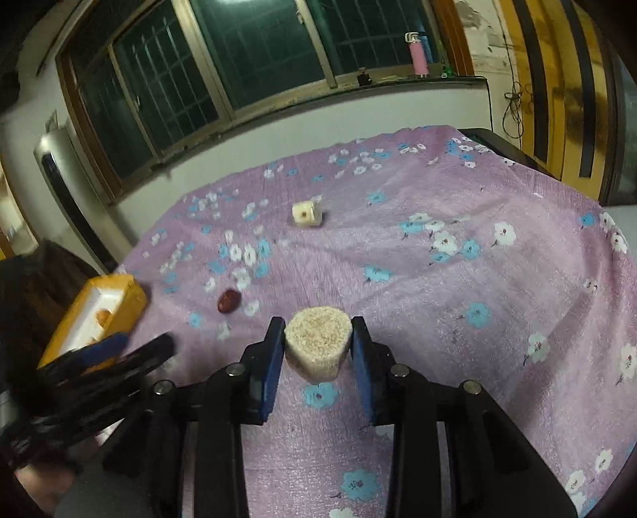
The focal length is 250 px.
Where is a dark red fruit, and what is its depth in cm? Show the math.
Pixel: (227, 301)
Opposite edges: (223, 314), (235, 289)
Apparent size = √((235 - 223)² + (314 - 289)²) = 28 px
Actual size ≈ 2.7 cm
Distance = focal length · actual size / apparent size = 250 · 2.7 / 28 = 24.1 cm
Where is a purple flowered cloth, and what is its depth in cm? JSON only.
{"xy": [458, 318], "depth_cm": 15.3}
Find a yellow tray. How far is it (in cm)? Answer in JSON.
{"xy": [131, 302], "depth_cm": 27.0}
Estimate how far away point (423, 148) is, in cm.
36.1
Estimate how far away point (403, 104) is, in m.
0.898
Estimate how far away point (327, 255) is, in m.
0.228
